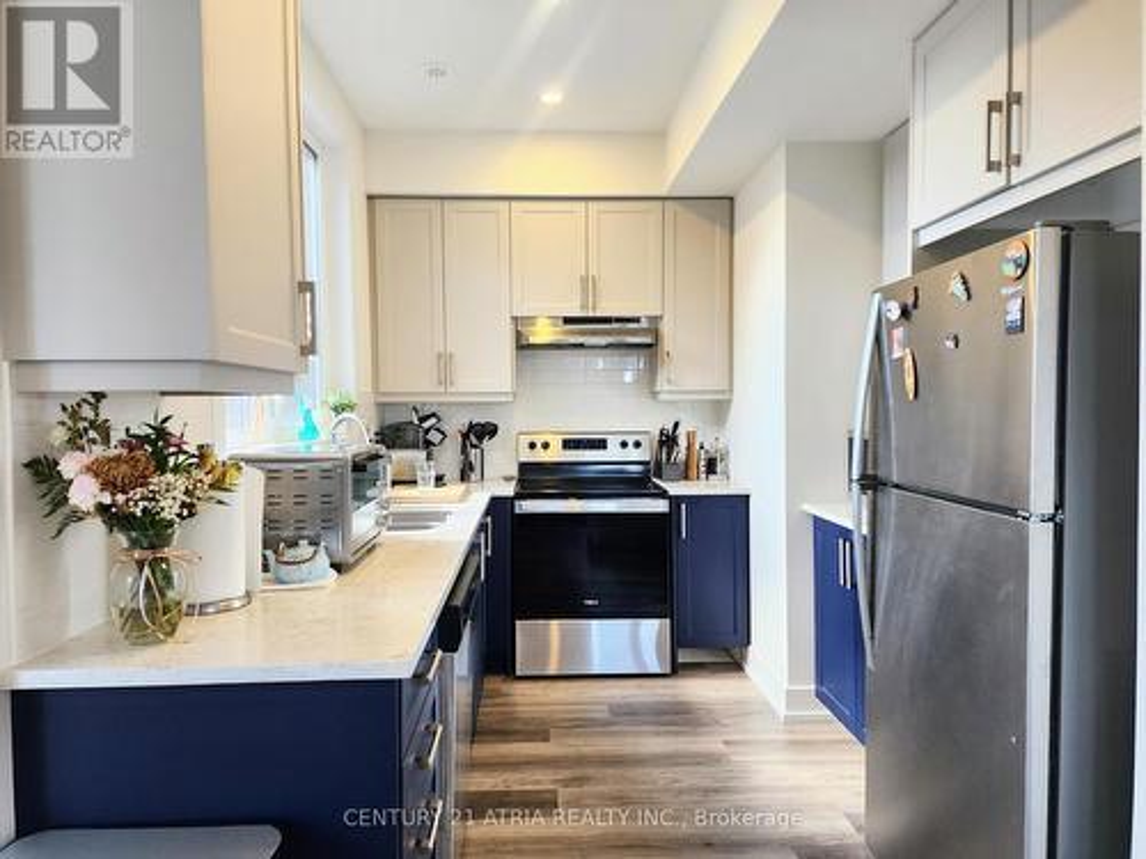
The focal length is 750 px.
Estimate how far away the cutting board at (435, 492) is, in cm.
311.5
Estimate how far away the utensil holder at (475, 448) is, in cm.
397.3
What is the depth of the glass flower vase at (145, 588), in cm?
126.4
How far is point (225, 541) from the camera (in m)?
1.455
